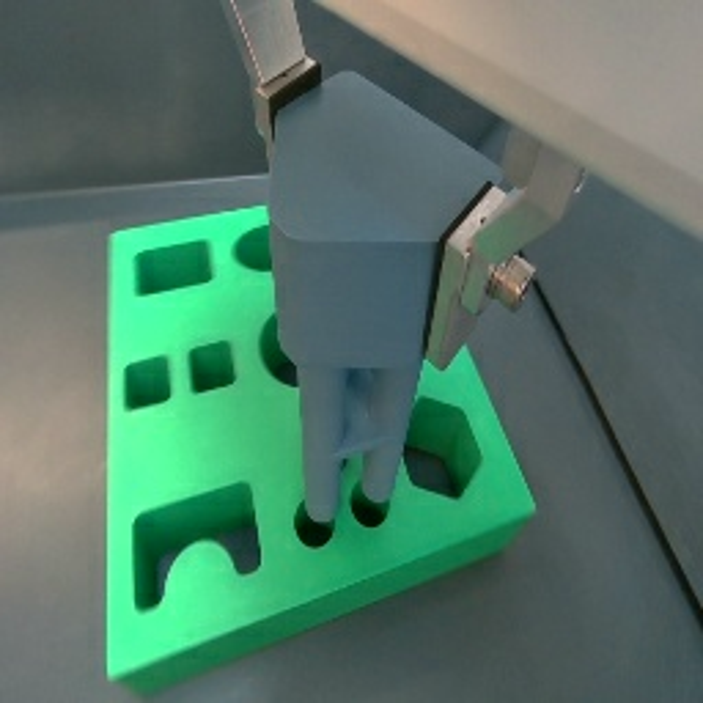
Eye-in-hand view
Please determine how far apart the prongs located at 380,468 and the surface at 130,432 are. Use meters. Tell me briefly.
The surface at 130,432 lies at a distance from the prongs located at 380,468 of about 0.145m.
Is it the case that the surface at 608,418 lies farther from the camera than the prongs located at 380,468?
Yes.
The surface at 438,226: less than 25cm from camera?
Yes.
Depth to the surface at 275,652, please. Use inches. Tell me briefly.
The depth of the surface at 275,652 is 9.6in.
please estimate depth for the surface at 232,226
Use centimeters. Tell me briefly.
The distance from the camera to the surface at 232,226 is 32.7cm.
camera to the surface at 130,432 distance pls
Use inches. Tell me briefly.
From the viewpoint of this photo, the surface at 130,432 is 9.6in away.
